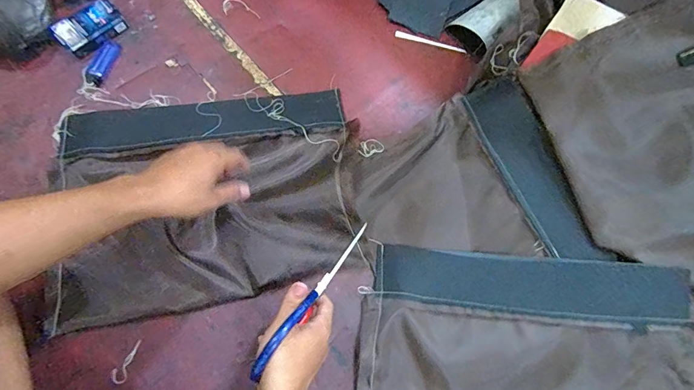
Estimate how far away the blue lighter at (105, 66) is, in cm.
59.1
